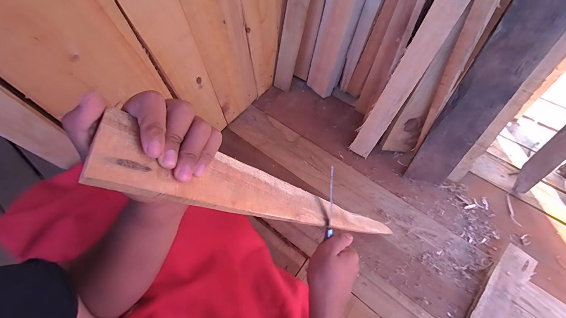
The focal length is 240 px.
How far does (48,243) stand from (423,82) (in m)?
0.80

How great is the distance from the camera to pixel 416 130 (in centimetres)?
65.3

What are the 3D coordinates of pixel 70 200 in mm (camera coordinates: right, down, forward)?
(-348, 67, 395)

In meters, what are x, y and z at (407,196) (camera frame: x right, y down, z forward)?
(0.335, 0.101, 0.651)

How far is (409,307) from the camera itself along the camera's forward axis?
1.712ft

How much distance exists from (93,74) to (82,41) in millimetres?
51

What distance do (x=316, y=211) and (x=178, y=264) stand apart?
0.793ft

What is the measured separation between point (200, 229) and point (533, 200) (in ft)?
2.77

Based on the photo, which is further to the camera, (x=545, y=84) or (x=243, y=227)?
(x=545, y=84)

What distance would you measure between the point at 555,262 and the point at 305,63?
0.82 meters

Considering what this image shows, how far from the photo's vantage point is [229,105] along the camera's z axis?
0.72 meters

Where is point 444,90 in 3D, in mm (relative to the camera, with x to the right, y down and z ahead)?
(355, -151, 532)

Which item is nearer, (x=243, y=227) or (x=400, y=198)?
(x=243, y=227)

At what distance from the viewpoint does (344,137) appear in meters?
0.74

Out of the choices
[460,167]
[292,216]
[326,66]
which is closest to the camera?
[292,216]

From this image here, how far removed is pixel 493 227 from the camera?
61.1 cm

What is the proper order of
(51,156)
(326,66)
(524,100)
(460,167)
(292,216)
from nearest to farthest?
1. (292,216)
2. (51,156)
3. (524,100)
4. (460,167)
5. (326,66)

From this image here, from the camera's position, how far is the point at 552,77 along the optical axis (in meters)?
0.66

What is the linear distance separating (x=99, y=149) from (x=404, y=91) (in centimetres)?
59.0

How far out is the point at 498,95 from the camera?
47.5cm

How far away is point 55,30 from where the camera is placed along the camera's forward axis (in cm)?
31.6

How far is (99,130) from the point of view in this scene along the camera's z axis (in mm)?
178

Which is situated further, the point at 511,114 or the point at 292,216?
the point at 511,114
